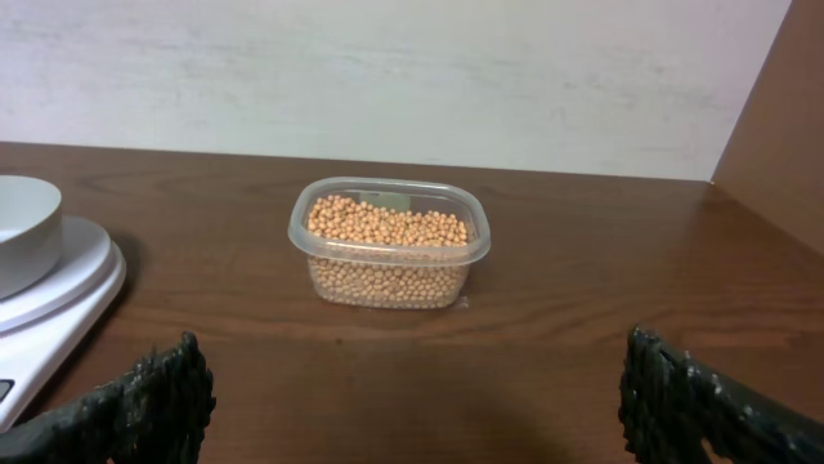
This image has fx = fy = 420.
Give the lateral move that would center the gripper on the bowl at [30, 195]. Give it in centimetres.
left by 26.7
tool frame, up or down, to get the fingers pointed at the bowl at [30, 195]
down
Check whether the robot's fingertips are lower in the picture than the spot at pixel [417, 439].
no
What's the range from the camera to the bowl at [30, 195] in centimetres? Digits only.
29.1
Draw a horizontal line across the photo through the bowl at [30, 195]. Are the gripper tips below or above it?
below
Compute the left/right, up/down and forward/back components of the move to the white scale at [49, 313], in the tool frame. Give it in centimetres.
left by 24.1, down by 9.5, forward by 15.5
